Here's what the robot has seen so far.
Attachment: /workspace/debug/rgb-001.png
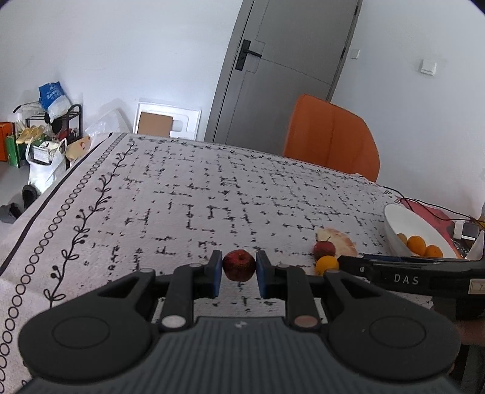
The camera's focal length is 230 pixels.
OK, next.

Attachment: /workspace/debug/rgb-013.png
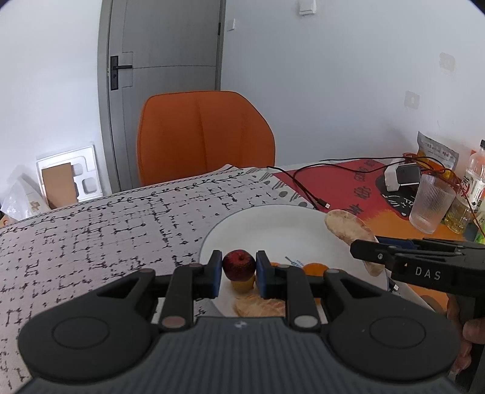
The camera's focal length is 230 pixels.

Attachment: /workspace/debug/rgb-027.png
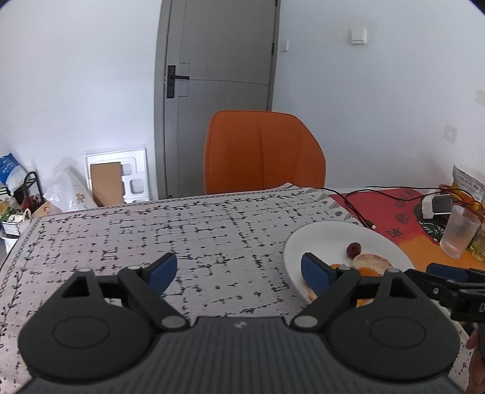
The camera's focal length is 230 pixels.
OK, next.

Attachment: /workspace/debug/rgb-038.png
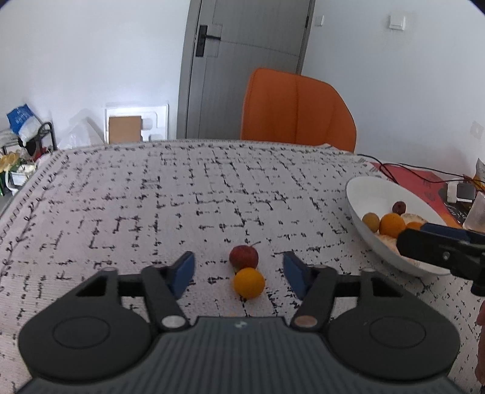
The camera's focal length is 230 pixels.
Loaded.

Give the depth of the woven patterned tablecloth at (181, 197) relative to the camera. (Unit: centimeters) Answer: The woven patterned tablecloth at (181, 197) sits about 26.6 centimetres away.
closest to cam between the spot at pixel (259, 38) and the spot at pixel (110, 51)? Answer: The spot at pixel (110, 51) is nearer.
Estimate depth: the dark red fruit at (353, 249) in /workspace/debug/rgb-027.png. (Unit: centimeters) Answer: Depth: 31.7 centimetres.
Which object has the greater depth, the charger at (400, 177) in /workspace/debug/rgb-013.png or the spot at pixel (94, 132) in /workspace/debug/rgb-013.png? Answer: The spot at pixel (94, 132) in /workspace/debug/rgb-013.png is the farther one.
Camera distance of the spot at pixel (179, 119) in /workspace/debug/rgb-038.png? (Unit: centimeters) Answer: 151.2 centimetres.
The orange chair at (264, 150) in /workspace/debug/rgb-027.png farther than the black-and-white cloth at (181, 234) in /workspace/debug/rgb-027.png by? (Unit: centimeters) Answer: 44.2 centimetres, approximately.
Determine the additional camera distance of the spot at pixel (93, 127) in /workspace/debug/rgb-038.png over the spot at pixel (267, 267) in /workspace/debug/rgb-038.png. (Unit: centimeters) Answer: By about 103.2 centimetres.
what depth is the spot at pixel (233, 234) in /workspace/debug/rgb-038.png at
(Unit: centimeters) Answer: About 22.7 centimetres.
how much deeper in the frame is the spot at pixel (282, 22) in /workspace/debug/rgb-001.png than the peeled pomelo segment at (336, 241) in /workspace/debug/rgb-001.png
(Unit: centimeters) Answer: By about 96.5 centimetres.
